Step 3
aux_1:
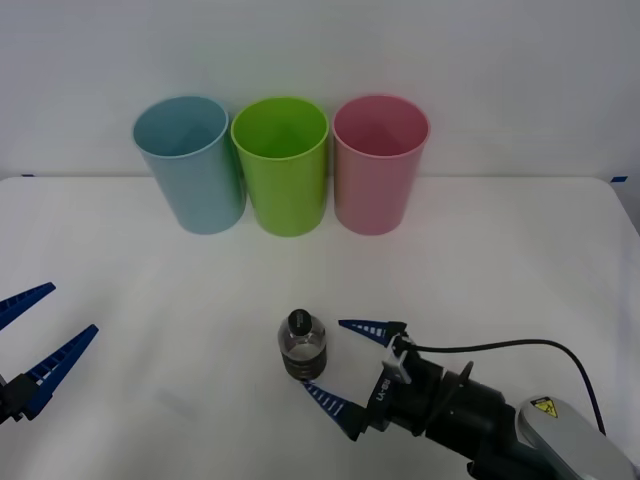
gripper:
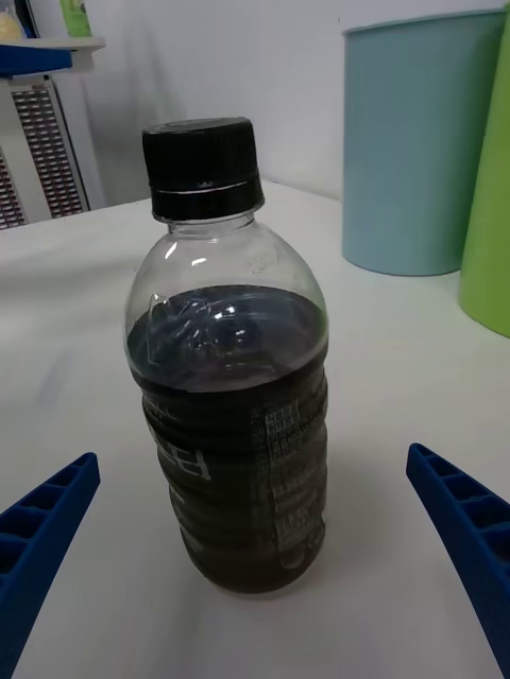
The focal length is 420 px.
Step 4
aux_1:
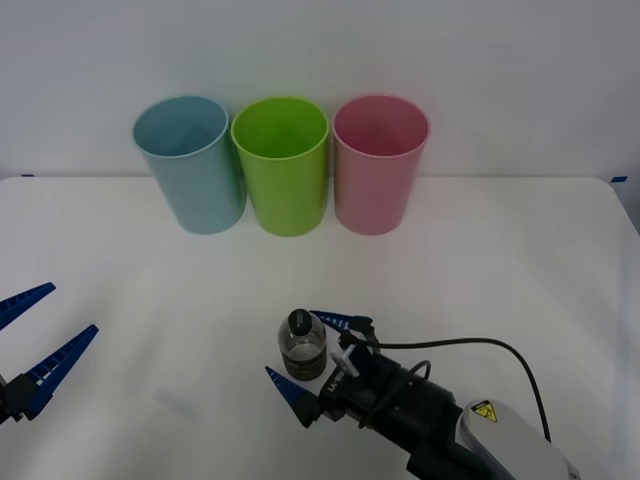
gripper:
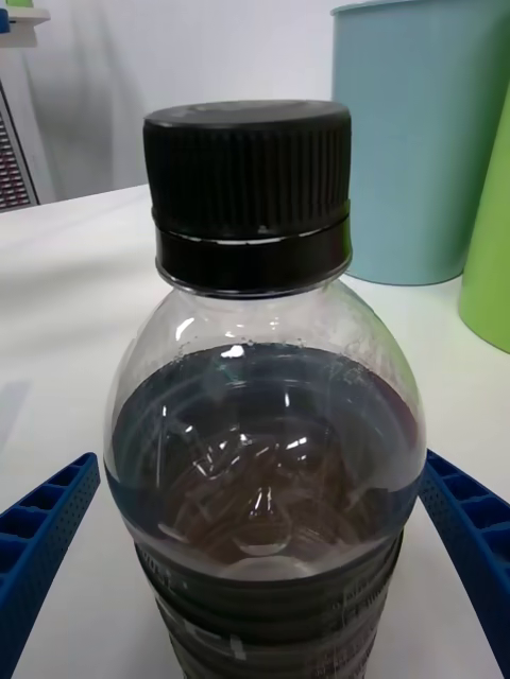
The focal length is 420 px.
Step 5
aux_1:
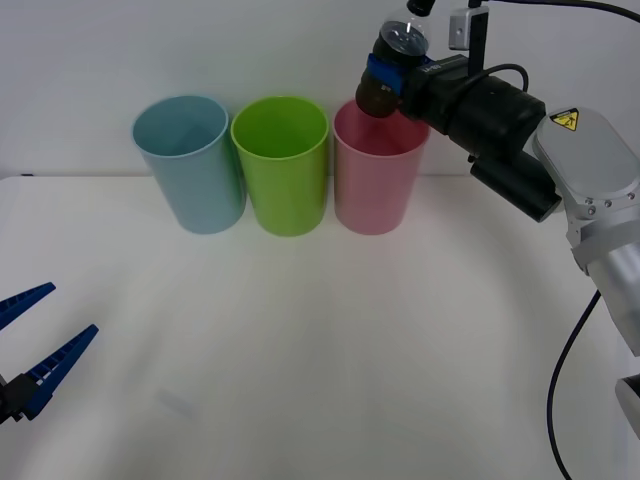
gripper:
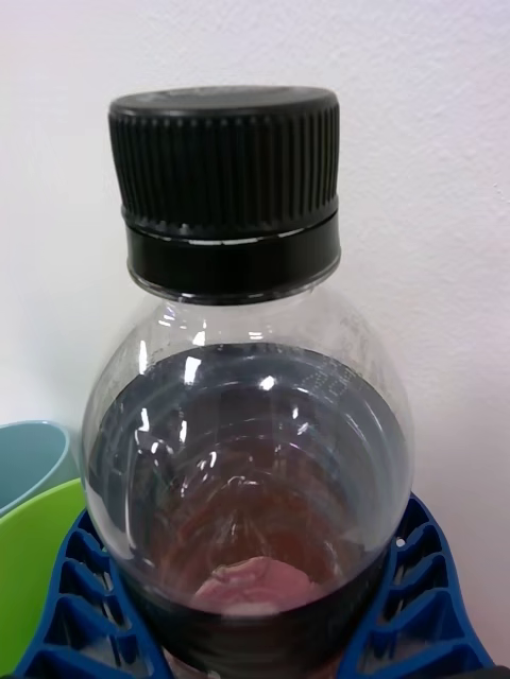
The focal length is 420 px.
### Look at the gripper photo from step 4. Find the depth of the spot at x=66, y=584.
18 cm

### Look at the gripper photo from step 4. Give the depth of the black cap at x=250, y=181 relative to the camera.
7 cm

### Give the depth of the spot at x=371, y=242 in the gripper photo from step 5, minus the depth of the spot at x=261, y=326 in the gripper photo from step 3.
8 cm

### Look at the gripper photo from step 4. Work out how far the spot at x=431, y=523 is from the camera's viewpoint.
20 cm

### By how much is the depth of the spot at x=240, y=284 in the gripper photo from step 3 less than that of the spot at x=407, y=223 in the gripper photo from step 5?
7 cm

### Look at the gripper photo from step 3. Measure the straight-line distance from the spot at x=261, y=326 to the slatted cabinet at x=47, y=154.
325 cm

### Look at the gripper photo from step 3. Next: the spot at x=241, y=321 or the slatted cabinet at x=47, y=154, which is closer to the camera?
the spot at x=241, y=321

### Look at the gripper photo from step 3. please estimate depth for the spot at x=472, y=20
31 cm

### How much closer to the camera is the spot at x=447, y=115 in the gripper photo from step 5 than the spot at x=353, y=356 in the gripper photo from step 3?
16 cm

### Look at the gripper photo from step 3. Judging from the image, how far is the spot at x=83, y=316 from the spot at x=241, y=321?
35 cm

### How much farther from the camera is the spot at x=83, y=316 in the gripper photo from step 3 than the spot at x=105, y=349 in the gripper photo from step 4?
9 cm

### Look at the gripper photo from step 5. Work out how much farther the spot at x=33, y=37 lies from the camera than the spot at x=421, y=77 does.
8 cm

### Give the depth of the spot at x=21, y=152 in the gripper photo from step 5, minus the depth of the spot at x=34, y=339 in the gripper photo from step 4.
-5 cm

